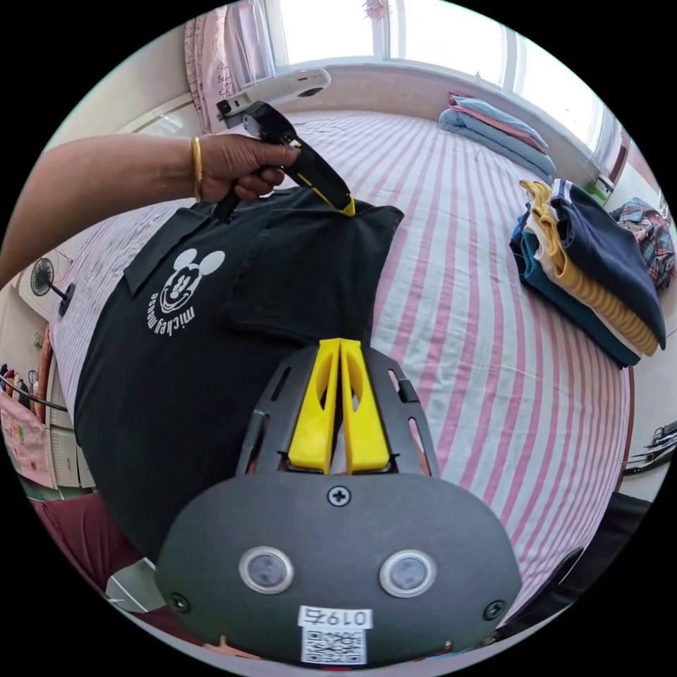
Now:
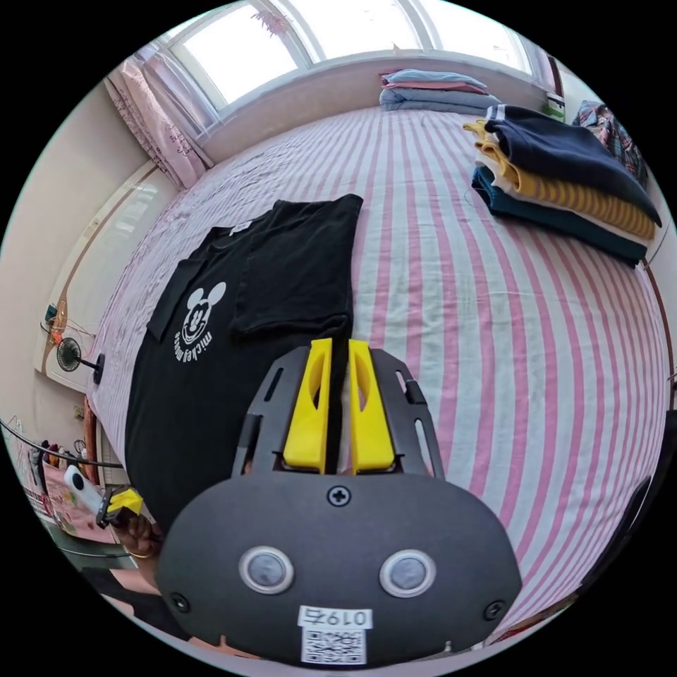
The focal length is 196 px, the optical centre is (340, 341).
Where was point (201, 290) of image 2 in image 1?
[194, 251]
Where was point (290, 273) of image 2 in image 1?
[306, 272]
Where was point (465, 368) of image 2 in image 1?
[461, 433]
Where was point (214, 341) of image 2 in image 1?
[196, 321]
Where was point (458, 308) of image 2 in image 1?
[471, 373]
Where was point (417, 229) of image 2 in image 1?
[452, 273]
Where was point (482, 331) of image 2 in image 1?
[485, 401]
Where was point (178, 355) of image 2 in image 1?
[150, 321]
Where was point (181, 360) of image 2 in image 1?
[153, 329]
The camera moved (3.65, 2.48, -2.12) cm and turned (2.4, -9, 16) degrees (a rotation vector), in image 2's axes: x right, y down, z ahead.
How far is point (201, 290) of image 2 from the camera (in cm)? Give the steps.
Match in image 1: (194, 251)
Lens distortion: too large to triangulate
Depth ≈ 27.4 cm
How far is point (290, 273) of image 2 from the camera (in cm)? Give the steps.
Match in image 1: (306, 272)
Lens distortion: small
With the camera's turn undone = (306, 272) rotated by (-2.4, 9, -16) degrees = (321, 290)
Shift in x = 321 − 290 = 31 px
Pixels from centre = 321 − 340 = -19 px
Depth = (focal length × move right − pixels from centre × move ahead) ÷ shift = (196 × 3.65 − (-19) × (-2.12)) ÷ 31 = (715.4 − 40.28) ÷ 31 = 675.12 ÷ 31 = 21.8 cm
